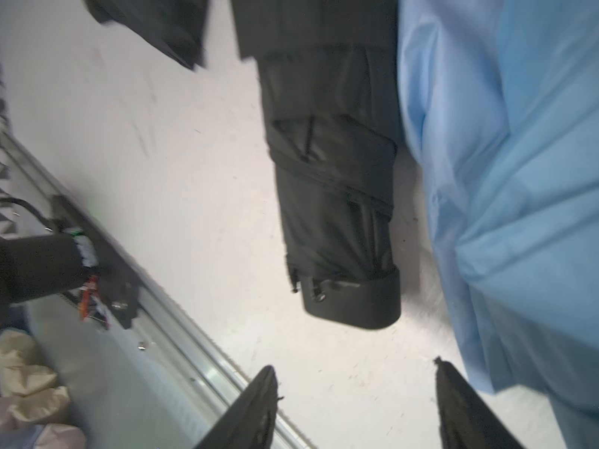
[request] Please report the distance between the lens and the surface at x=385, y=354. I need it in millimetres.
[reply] 133 millimetres
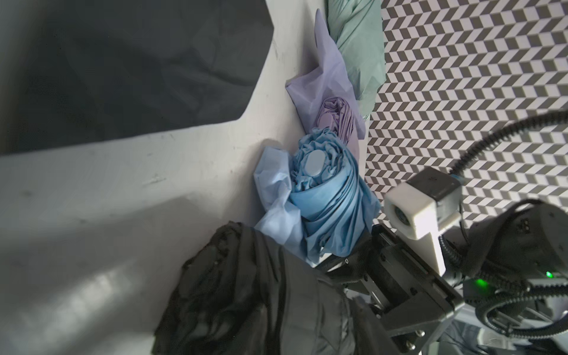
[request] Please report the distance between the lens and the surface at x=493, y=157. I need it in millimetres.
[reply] 533 millimetres
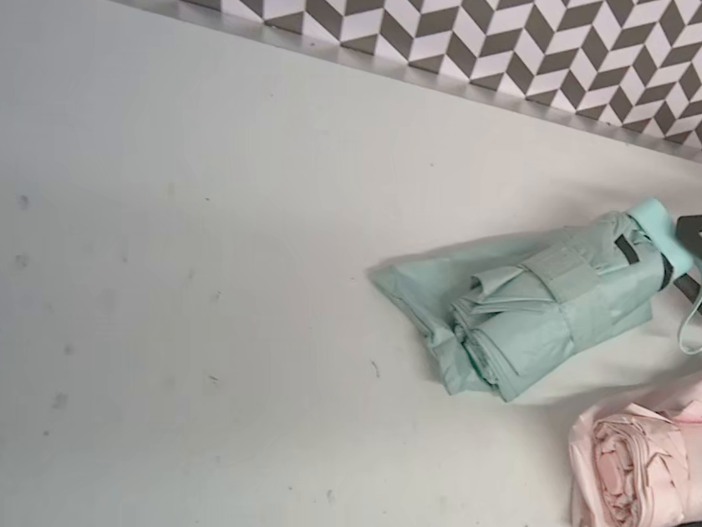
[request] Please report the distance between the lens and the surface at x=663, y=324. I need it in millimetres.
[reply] 381 millimetres
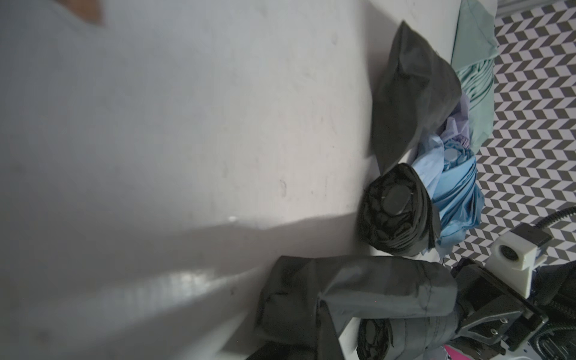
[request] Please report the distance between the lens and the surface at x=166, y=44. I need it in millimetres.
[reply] 57 millimetres
